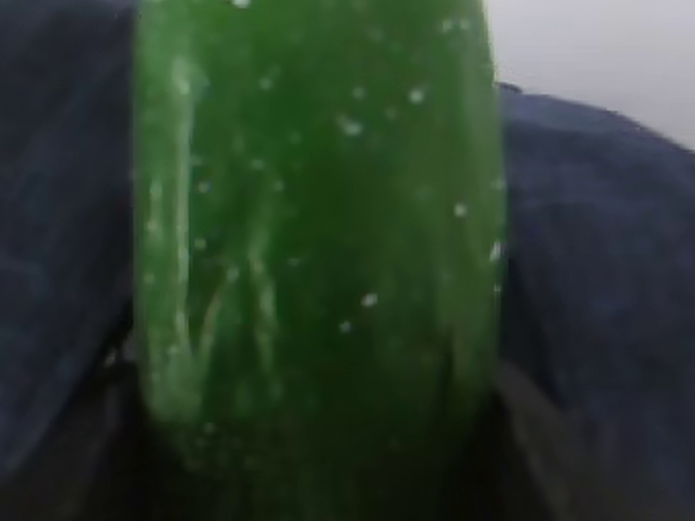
[INFO] camera-to-spot at pixel (472, 173) distance: 10 centimeters.
[INFO] the spot at pixel (421, 370) z-depth: 10 centimeters.
[INFO] estimated depth of the spot at pixel (191, 362): 10 centimeters.
